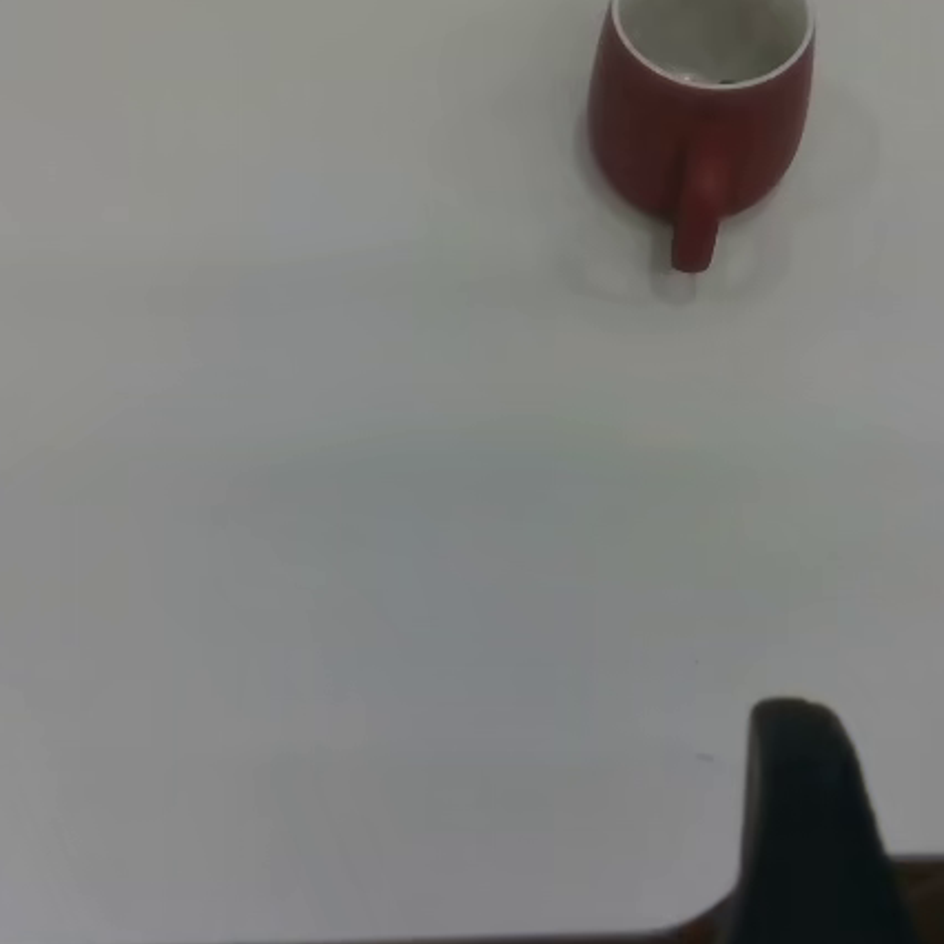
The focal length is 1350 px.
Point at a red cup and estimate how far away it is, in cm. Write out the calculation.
Position in the image: (701, 100)
Edge pixels: (589, 83), (802, 126)
Size in the image = √((802 − 589)² + (126 − 83)²) = 217 px
Real size ≈ 8.9 cm
Depth = focal length × real size / size in the image = 1350 × 8.9 / 217 = 55.4 cm
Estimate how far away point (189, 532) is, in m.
0.53
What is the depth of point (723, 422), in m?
0.56
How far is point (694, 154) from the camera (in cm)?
53.4
